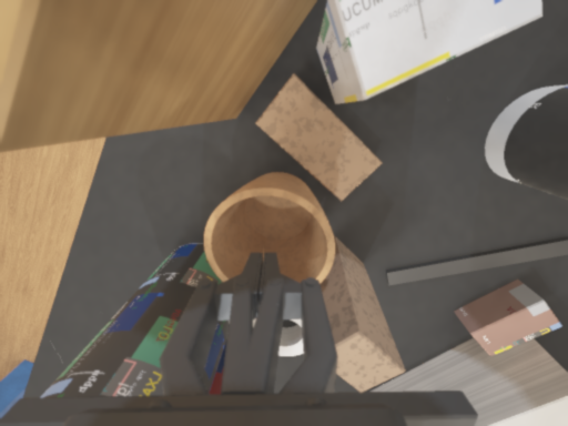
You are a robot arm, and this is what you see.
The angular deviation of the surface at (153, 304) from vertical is 0°.
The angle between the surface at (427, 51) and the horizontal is 0°.
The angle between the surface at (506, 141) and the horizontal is 89°.
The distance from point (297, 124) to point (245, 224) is 7 centimetres.
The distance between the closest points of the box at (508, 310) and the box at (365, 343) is 9 centimetres.
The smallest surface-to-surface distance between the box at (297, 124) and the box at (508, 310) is 14 centimetres.
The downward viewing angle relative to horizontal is 66°.
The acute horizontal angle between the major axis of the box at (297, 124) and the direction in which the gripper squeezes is 42°.
